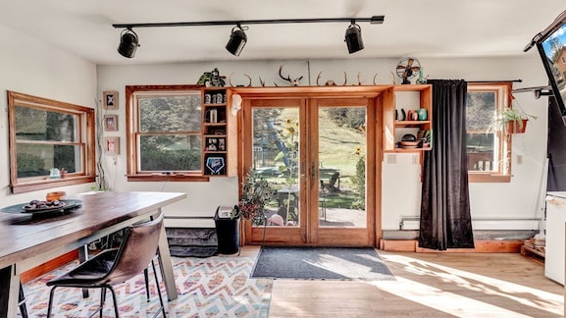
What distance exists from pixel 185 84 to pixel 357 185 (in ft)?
8.66

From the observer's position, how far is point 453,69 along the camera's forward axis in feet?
11.3

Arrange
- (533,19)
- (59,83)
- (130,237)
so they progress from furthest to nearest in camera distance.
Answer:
(59,83) → (533,19) → (130,237)

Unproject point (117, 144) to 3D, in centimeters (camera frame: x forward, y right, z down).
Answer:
(375, -222, -19)

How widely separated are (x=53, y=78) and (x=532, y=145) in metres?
5.75

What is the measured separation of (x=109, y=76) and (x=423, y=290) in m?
4.48

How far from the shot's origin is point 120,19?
247 centimetres

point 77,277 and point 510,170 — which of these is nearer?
point 77,277

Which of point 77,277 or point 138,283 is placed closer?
point 77,277

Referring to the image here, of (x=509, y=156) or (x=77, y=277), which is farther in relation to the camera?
(x=509, y=156)

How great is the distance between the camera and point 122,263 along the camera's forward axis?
5.16ft

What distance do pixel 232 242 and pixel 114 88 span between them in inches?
102

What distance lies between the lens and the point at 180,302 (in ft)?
7.90

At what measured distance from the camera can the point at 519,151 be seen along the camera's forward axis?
11.3 feet

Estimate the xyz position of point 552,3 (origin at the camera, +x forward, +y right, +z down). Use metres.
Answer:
(2.16, 2.17, -1.25)

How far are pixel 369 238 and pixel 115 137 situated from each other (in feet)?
12.0

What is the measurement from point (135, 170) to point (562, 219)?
485cm

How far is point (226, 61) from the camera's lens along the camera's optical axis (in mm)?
3618

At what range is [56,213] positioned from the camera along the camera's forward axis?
1.81 m

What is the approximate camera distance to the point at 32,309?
2.31 m

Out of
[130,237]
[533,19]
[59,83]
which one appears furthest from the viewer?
[59,83]

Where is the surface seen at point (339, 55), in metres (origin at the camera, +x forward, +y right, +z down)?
(3.37, 0.70, -1.27)

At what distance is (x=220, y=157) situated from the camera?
3.46 meters
